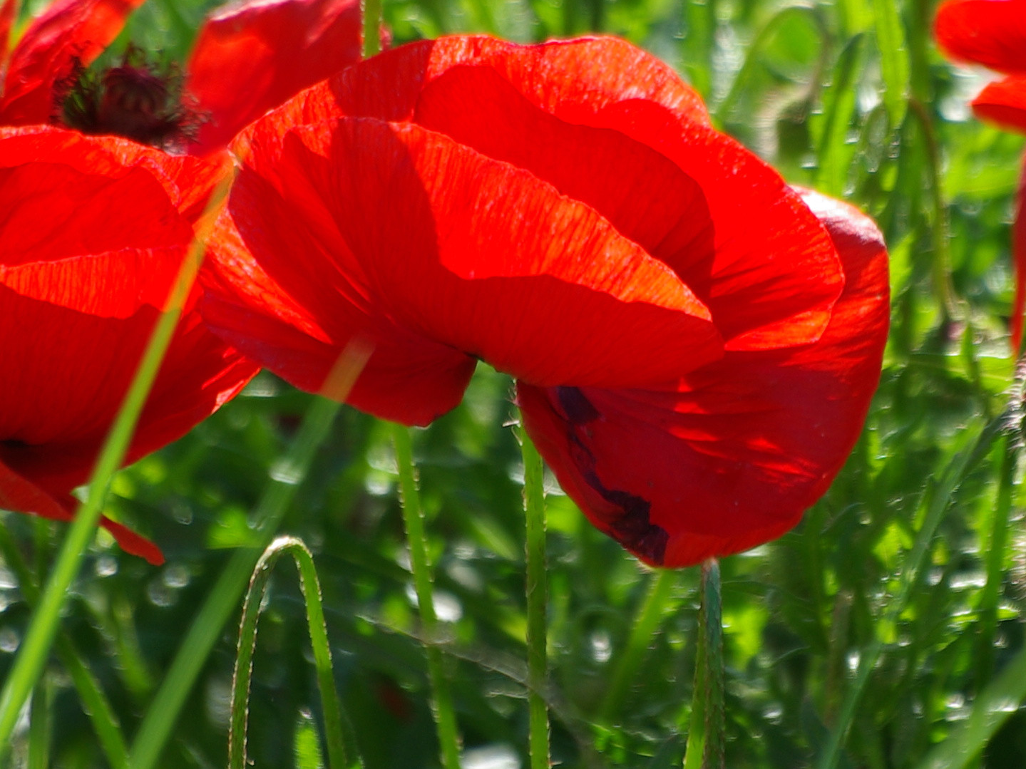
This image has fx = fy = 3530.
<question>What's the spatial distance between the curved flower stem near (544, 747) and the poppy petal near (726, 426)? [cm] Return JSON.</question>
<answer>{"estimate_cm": 3.8}</answer>
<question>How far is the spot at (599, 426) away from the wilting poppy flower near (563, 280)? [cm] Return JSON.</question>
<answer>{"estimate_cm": 2.6}</answer>
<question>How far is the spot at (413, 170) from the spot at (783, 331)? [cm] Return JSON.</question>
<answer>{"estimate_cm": 4.5}</answer>
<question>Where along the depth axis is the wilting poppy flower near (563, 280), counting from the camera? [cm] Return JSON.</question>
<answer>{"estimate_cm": 33.5}</answer>
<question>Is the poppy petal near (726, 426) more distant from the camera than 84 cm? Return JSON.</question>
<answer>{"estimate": false}</answer>
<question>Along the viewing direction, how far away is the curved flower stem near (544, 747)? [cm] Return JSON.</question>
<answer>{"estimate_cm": 36.3}</answer>
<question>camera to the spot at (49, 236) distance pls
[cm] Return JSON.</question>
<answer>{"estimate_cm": 35.3}</answer>
